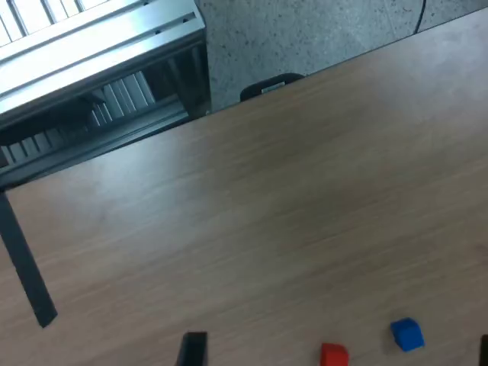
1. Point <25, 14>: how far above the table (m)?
0.054 metres
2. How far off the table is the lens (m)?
0.535 metres
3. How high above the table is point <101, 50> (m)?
0.058 metres
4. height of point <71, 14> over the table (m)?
0.052 metres
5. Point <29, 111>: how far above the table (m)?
0.031 metres
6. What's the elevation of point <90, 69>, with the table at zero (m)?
0.055 metres
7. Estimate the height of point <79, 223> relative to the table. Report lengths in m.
0.000 metres
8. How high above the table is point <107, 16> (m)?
0.062 metres
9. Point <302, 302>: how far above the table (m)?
0.000 metres
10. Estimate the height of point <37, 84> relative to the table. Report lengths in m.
0.054 metres
